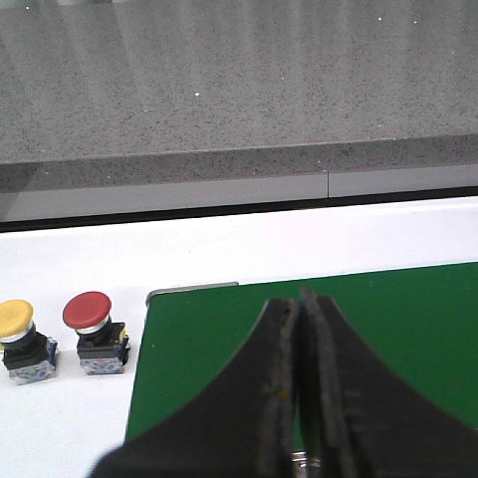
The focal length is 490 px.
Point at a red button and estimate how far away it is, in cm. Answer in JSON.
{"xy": [87, 311], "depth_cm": 40.9}
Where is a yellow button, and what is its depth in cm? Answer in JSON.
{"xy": [9, 319], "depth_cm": 40.4}
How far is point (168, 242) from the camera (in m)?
0.582
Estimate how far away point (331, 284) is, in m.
0.426
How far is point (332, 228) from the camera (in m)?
0.592
